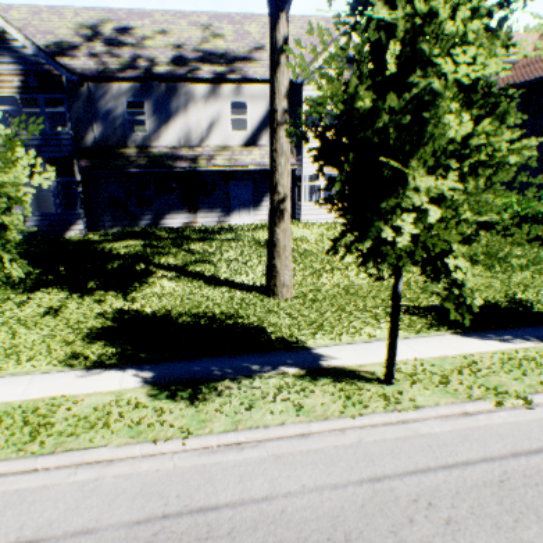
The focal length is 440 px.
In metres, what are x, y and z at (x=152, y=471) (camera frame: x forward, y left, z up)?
(5.72, 1.64, -2.75)

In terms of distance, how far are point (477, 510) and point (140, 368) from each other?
6.41 meters

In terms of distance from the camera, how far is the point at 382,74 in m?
7.22

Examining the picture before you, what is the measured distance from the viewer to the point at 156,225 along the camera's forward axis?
22985mm

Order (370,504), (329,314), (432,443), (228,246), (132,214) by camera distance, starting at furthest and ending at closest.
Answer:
1. (132,214)
2. (228,246)
3. (329,314)
4. (432,443)
5. (370,504)

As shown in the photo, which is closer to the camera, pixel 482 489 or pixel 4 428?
pixel 482 489

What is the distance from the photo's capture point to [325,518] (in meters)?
4.91

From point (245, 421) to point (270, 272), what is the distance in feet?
22.1

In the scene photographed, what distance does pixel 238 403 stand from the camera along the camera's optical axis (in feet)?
24.3

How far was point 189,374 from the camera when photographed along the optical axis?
8599mm

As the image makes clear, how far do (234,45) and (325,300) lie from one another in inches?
685

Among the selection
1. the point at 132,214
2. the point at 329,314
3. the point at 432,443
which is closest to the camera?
the point at 432,443

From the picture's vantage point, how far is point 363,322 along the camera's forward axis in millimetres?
11473

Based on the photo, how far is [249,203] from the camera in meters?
24.0

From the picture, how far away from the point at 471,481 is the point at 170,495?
3.86m

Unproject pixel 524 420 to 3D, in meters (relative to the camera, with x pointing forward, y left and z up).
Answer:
(7.16, -4.02, -2.41)

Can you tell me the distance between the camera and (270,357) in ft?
31.0

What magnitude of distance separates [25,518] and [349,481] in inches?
158

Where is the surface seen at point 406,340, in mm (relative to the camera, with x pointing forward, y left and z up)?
(10453, -3104, -1666)

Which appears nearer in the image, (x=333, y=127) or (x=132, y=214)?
(x=333, y=127)

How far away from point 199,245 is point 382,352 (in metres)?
10.9

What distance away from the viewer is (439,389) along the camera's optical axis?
26.1 feet

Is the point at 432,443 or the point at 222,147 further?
the point at 222,147
